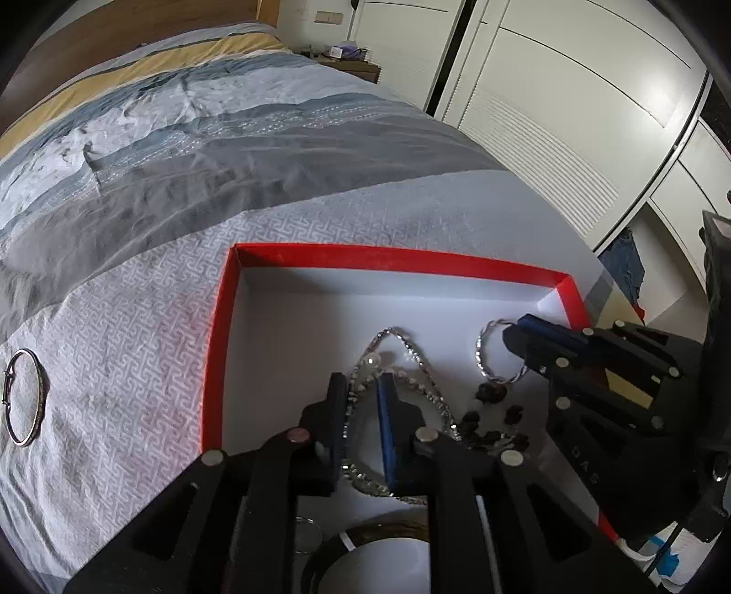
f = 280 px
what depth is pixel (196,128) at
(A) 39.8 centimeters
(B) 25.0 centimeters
B
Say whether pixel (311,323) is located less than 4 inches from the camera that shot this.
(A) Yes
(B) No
B
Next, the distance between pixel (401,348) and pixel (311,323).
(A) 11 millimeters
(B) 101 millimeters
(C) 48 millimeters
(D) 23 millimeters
C
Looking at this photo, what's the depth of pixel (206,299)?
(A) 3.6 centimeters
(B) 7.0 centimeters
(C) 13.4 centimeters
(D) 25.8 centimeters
C
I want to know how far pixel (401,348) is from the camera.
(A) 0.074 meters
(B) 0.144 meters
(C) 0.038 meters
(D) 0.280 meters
B
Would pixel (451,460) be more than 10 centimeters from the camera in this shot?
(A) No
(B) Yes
A
